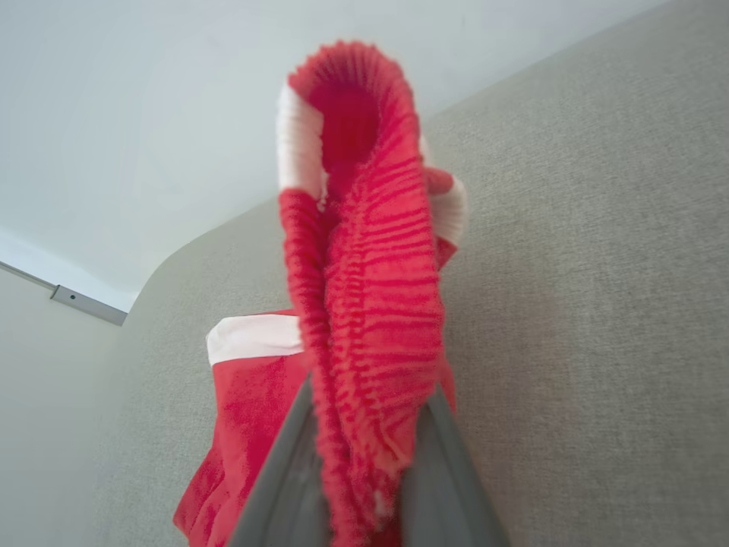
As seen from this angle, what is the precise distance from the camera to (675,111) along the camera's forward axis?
17.2 centimetres

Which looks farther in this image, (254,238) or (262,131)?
(262,131)

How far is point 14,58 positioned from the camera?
0.485 metres

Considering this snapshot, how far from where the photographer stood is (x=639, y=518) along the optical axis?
0.361 ft

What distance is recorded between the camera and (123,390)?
0.349m

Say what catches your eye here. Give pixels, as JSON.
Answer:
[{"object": "ribbed waistband", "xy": [365, 251]}]

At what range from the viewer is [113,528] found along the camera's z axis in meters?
0.254

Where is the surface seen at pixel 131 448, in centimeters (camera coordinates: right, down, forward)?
(-17.6, 13.3, 28.8)

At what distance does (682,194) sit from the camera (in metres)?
0.149

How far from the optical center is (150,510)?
239mm

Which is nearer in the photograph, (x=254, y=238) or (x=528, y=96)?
(x=528, y=96)

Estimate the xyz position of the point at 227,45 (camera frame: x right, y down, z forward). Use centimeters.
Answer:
(-15.6, -25.9, 42.7)

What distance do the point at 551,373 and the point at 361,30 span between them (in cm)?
39.1

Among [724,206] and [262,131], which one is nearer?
[724,206]

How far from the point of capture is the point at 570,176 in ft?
0.606

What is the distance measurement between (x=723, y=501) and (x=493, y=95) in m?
0.259

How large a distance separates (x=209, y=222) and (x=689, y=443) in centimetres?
72.3

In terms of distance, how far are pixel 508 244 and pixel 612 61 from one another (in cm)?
14.5
